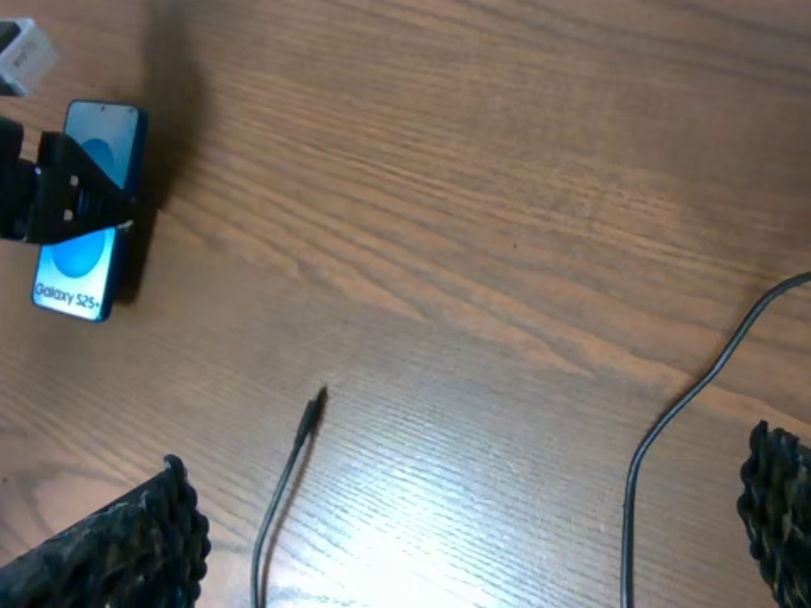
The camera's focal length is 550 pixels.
Euclidean distance, fingertips → the phone at (75, 284)? (in m) A rough figure will do. Leave out the unit.

0.40

